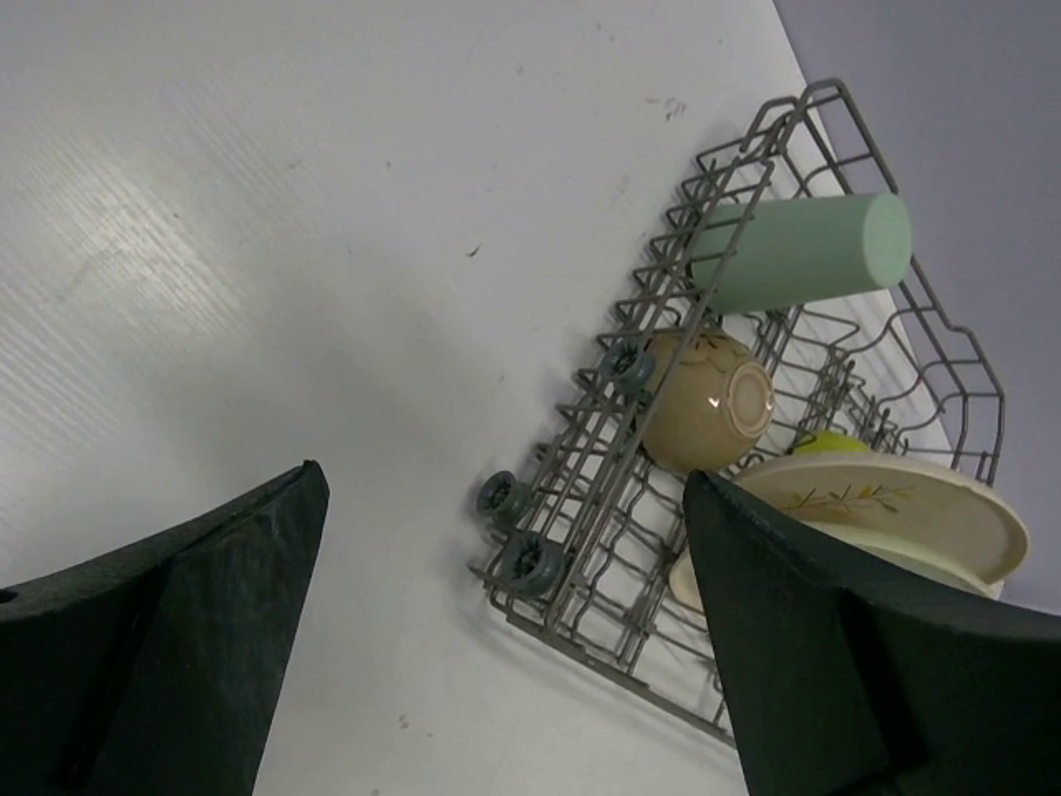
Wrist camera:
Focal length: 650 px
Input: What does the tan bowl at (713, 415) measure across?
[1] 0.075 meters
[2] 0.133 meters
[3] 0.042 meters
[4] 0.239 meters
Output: 1
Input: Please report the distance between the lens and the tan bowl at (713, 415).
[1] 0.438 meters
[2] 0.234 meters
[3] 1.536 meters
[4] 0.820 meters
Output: 1
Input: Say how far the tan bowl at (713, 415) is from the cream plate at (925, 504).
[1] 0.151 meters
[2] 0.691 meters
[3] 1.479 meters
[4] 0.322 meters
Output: 1
